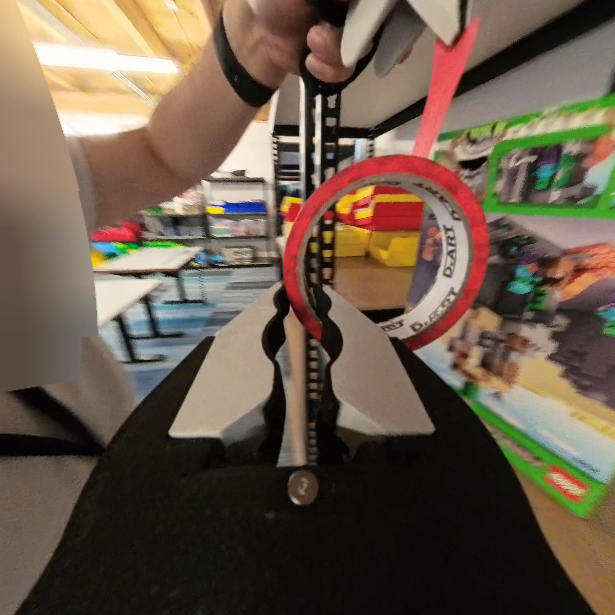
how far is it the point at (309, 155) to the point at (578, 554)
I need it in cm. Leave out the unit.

50.4

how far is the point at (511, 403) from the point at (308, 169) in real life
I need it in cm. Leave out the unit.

40.2

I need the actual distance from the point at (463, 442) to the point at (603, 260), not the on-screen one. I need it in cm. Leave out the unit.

18.6

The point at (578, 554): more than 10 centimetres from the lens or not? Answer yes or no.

Yes.

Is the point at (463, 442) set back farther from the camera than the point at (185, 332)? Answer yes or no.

No.

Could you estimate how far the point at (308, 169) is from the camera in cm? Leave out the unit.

41.8

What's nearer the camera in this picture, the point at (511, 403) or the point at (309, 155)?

point at (511, 403)

